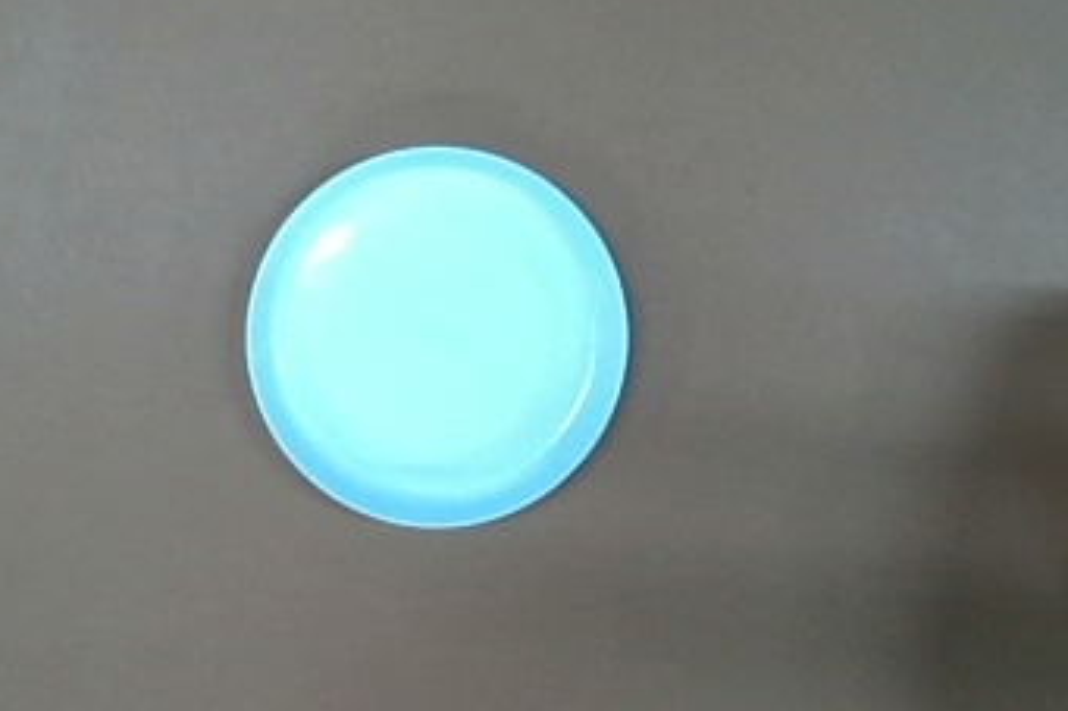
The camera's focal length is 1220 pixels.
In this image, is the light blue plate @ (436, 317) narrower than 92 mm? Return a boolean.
False
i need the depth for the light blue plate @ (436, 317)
Its depth is about 0.60 m.
